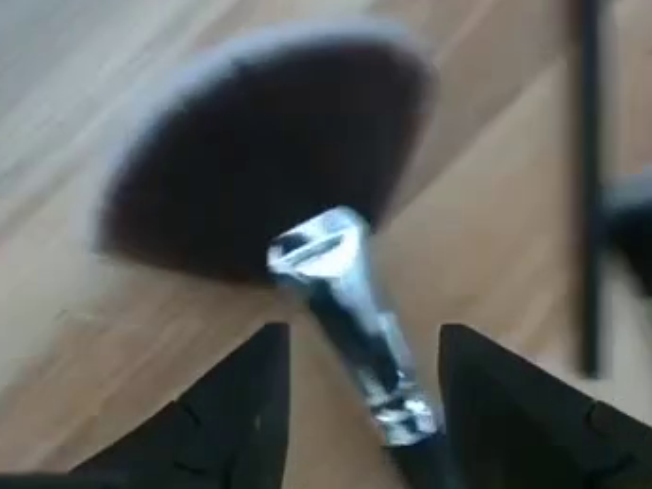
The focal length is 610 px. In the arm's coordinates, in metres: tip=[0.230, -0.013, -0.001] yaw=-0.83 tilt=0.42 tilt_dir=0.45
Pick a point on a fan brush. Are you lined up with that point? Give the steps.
Fan brush: at (329, 270)
Where the gripper would land: (360, 348)
Gap right in the image ≈ -0.006 m
Gap up in the image ≈ 0.015 m
Image right, in the arm's axes = (cos(yaw), sin(yaw)) = (cos(-0.83), sin(-0.83)) = (0.675, -0.738)
Image up, in the arm's axes = (-sin(yaw), cos(yaw)) = (0.738, 0.675)
Move = gap right × image right + gap up × image up = -0.006 × (0.675, -0.738) + 0.015 × (0.738, 0.675) = (0.007, 0.015) m
Target = tip + move = (0.230, -0.013) + (0.007, 0.015) = (0.237, 0.002) m
Distance to move = √(0.007² + 0.015²) = 0.017 m
Lined up (within 0.02 m)? 0.017 < 0.02, so yes
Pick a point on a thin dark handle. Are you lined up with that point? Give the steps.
Thin dark handle: at (586, 127)
Where the gripper would land: (360, 348)
Gap right in the image ≈ 0.052 m
Gap up in the image ≈ 0.047 m
Image right, in the arm's axes = (cos(yaw), sin(yaw)) = (cos(-0.83), sin(-0.83)) = (0.675, -0.738)
Image up, in the arm's axes = (-sin(yaw), cos(yaw)) = (0.738, 0.675)
Move = gap right × image right + gap up × image up = 0.052 × (0.675, -0.738) + 0.047 × (0.738, 0.675) = (0.070, -0.007) m
Target = tip + move = (0.230, -0.013) + (0.070, -0.007) = (0.300, -0.020) m
Distance to move = √(0.070² + (-0.007)²) = 0.070 m
Lined up (within 0.02 m)? 0.070 ≥ 0.02, so no
